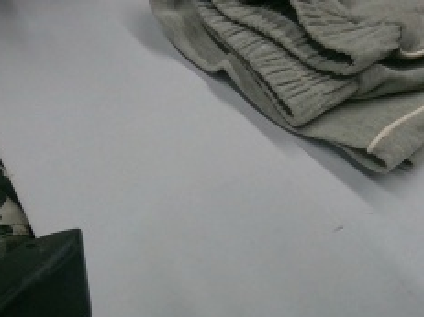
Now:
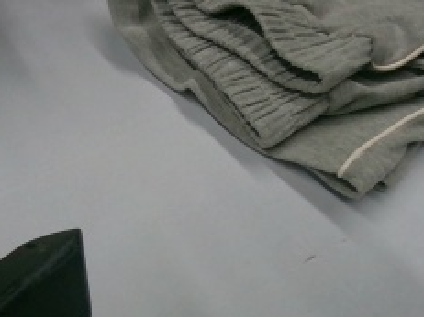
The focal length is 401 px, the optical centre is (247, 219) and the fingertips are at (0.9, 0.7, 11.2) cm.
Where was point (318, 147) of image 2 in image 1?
[347, 126]
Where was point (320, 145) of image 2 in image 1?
[349, 124]
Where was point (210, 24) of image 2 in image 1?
[244, 10]
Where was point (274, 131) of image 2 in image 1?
[306, 108]
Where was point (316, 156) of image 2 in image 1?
[346, 133]
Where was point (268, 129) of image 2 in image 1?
[301, 106]
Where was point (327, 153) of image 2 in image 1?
[356, 130]
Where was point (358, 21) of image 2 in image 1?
[385, 13]
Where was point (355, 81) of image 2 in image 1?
[384, 65]
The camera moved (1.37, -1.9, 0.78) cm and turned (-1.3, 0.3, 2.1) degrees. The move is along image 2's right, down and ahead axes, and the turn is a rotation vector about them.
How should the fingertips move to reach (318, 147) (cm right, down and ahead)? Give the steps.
In image 1: (347, 126)
Lens distortion: small
With the camera's turn undone = (347, 126) rotated by (1.3, -0.3, -2.1) degrees = (342, 113)
Shift in y = 113 − 147 = -34 px
Pixels from centre = 113 − 219 = -106 px
Depth = (focal length × move down − pixels from centre × move ahead) / shift = (401 × (-1.9) − (-106) × 0.78) / (-34) = (-761.9 − (-82.68)) / (-34) = -679.22 / (-34) = 20.0 cm
Right of the camera = (x − centre x) × depth / focal length = (318 − 247) × 20.0 / 401 = 3.5 cm
Down from the camera = (y − centre y) × depth / focal length = (147 − 219) × 20.0 / 401 = -3.6 cm
Offset = (right, down, depth) − fingertips = (3.5, -3.6, 20.0) − (0.9, 0.7, 11.2) = (2.6, -4.3, 8.8) cm
Would closing now pinch that exact spot? no
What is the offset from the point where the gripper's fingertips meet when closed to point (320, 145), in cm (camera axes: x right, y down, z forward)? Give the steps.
In image 1: (349, 124)
Lens distortion: small
With the camera's turn undone = (349, 124) rotated by (1.3, -0.3, -2.1) degrees = (344, 111)
Shift in y = 111 − 145 = -34 px
Pixels from centre = 111 − 219 = -108 px
Depth = (focal length × move down − pixels from centre × move ahead) / shift = (401 × (-1.9) − (-108) × 0.78) / (-34) = (-761.9 − (-84.24)) / (-34) = -677.66 / (-34) = 19.9 cm
Right of the camera = (x − centre x) × depth / focal length = (320 − 247) × 19.9 / 401 = 3.6 cm
Down from the camera = (y − centre y) × depth / focal length = (145 − 219) × 19.9 / 401 = -3.7 cm
Offset = (right, down, depth) − fingertips = (3.6, -3.7, 19.9) − (0.9, 0.7, 11.2) = (2.7, -4.4, 8.7) cm
Would closing now pinch that exact spot? no
